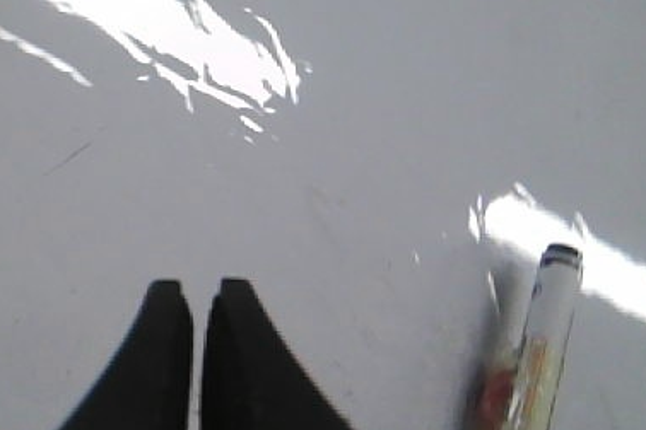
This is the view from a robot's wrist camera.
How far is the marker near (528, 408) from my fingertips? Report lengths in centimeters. Roughly 24.2 centimeters
